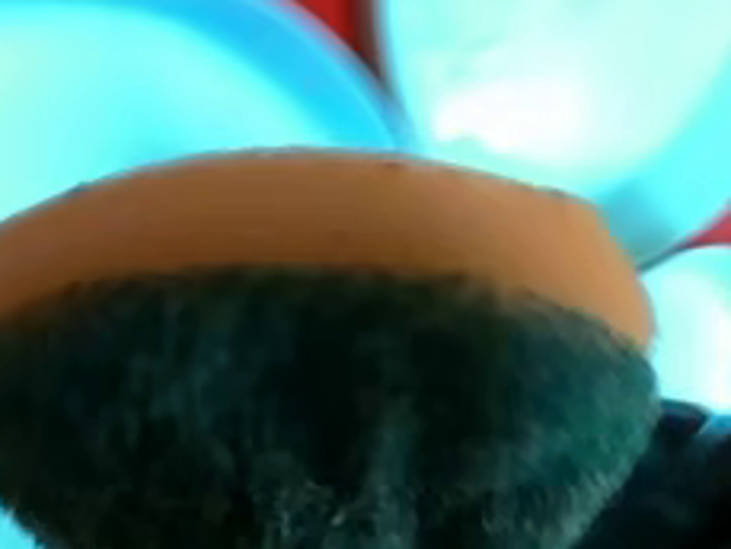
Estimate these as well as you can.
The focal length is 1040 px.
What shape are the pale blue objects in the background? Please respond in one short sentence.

The pale blue objects are round.

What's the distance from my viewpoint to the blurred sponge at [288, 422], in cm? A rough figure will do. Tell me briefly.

7cm.

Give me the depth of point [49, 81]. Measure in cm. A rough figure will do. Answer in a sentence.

Point [49, 81] sits about 19cm away.

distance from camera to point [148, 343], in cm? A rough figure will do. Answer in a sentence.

It's about 7cm away.

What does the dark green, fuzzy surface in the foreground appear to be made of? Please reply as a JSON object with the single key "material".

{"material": "coarse synthetic fibre"}

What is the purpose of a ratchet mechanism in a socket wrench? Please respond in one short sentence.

It allows the wrench to turn a fastener in one direction while swinging back freely in the other.

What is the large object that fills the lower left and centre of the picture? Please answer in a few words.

A sponge with a scouring pad

